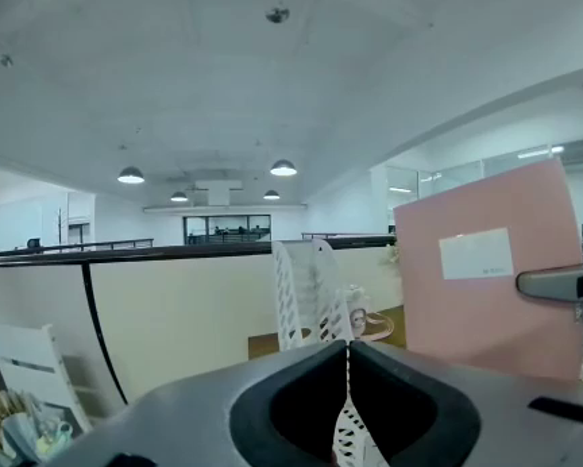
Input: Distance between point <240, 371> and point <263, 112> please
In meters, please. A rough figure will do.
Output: Approximately 4.2 metres.
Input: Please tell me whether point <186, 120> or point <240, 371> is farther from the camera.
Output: Point <186, 120> is further away.
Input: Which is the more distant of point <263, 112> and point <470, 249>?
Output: I think point <263, 112>.
